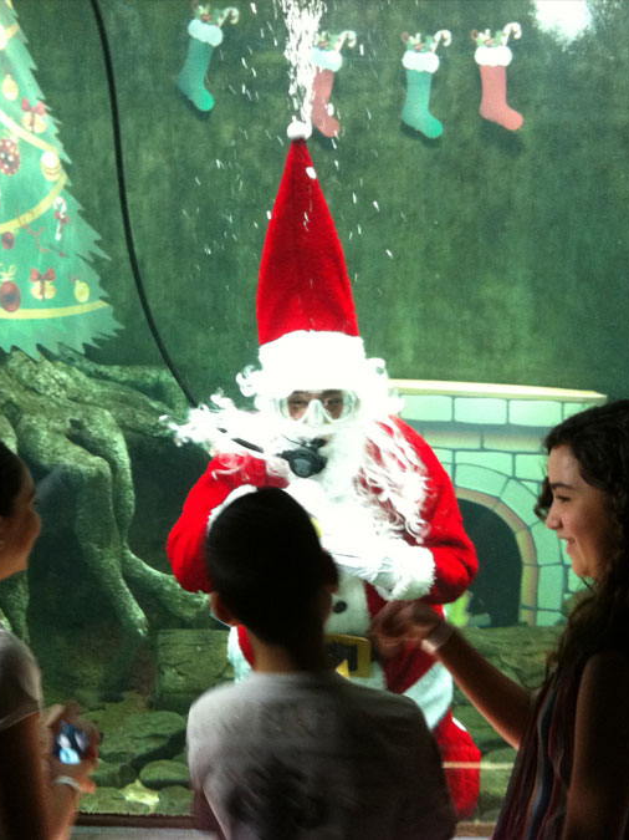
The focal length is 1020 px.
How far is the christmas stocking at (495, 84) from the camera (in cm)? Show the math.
Opposite edges: (508, 22), (510, 131)
Real span ≈ 32.8 cm
Span in pixels = √((510 - 508)² + (131 - 22)²) = 109 px
Distance from the camera = focal length · real span / span in pixels = 1020 · 32.8 / 109 = 306.9 cm
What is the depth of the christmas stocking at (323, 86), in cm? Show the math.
Opposite edges: (344, 30), (324, 136)
Real span ≈ 32.5 cm
Span in pixels = √((344 - 324)² + (136 - 30)²) = 108 px
Distance from the camera = focal length · real span / span in pixels = 1020 · 32.5 / 108 = 306.9 cm
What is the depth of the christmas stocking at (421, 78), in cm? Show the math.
Opposite edges: (438, 30), (432, 139)
Real span ≈ 33.0 cm
Span in pixels = √((438 - 432)² + (139 - 30)²) = 109 px
Distance from the camera = focal length · real span / span in pixels = 1020 · 33.0 / 109 = 308.8 cm
